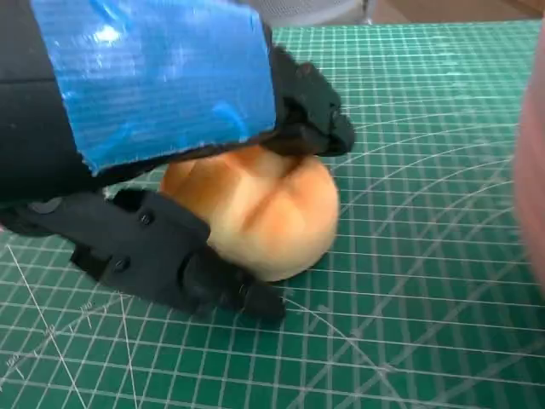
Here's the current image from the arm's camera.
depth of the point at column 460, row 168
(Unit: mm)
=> 190 mm
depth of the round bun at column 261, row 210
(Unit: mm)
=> 122 mm
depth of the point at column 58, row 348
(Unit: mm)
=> 140 mm
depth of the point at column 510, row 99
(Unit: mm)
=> 227 mm
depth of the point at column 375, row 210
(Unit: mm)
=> 174 mm
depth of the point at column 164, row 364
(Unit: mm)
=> 133 mm
